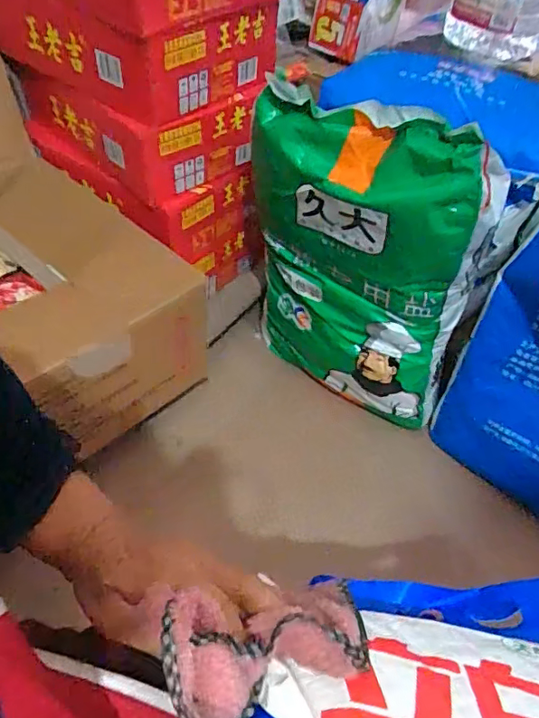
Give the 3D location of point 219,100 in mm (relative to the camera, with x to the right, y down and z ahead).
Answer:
(-77, -395, 823)

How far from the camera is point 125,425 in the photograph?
80.2cm

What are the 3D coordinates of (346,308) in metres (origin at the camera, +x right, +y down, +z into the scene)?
(0.121, -0.079, 0.842)

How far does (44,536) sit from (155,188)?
639 millimetres

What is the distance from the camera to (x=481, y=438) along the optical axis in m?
0.846

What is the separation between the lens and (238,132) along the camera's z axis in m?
0.854

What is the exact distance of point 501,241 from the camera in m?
0.835

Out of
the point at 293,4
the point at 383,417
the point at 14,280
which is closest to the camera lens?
the point at 14,280

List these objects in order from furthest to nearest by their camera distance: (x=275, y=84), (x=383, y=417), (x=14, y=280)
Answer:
1. (x=383, y=417)
2. (x=14, y=280)
3. (x=275, y=84)

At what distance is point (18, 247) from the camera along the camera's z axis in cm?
92.1

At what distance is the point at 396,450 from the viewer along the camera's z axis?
3.026 ft

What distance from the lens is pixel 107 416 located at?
0.768 m

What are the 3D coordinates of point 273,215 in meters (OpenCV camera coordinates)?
(0.006, -0.213, 0.801)

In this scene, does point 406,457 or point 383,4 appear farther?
point 383,4

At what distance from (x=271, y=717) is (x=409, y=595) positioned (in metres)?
0.211

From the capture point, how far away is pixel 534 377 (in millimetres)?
766

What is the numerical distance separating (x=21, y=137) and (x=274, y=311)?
52.7 centimetres

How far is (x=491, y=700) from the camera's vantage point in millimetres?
319

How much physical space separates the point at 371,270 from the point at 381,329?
10.3cm

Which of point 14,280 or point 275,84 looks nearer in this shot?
point 275,84

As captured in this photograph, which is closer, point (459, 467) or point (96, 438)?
point (96, 438)

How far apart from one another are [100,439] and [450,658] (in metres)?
0.574

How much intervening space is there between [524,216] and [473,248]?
0.170 metres
